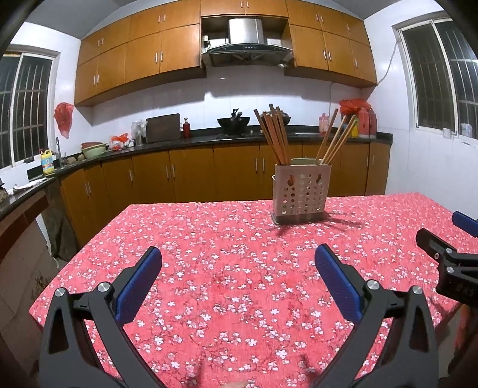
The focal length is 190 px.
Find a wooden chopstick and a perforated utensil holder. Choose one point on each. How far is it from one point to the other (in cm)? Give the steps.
Wooden chopstick: pixel (336, 138), depth ≈ 36.5 cm
Perforated utensil holder: pixel (299, 185), depth ≈ 39.3 cm
Difference in the image plane ≈ 13.9 cm
Depth difference = 39.3 - 36.5 = 2.8 cm
Distance = √(difference in the image plane² + depth difference²) = √(13.9² + 2.8²) = 14.2 cm
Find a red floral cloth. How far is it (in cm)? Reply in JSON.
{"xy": [239, 300], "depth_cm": 23.0}
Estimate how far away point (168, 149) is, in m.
1.444
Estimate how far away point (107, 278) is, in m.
0.249
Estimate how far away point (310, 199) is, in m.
0.410
